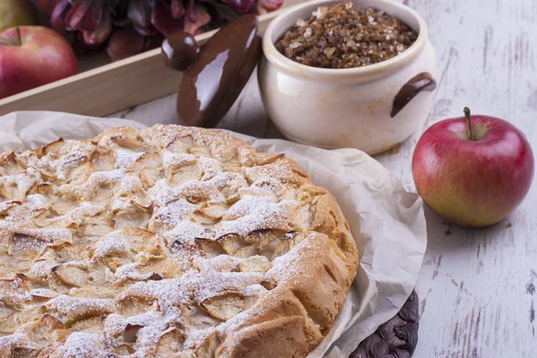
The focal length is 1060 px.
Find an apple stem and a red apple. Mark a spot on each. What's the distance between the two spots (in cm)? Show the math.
Apple stem: pixel (469, 123), depth ≈ 65.8 cm
Red apple: pixel (473, 169), depth ≈ 63.9 cm
Gap in the image plane ≈ 2.9 cm
Depth gap = 65.8 − 63.9 = 1.9 cm
Total distance = √(gap in the image plane² + depth gap²) = √(2.9² + 1.9²) = 3.5 cm
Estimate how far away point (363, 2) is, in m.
0.74
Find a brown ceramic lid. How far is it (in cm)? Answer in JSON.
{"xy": [213, 70], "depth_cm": 72.7}
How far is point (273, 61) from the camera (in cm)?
70.5
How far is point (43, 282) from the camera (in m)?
0.58
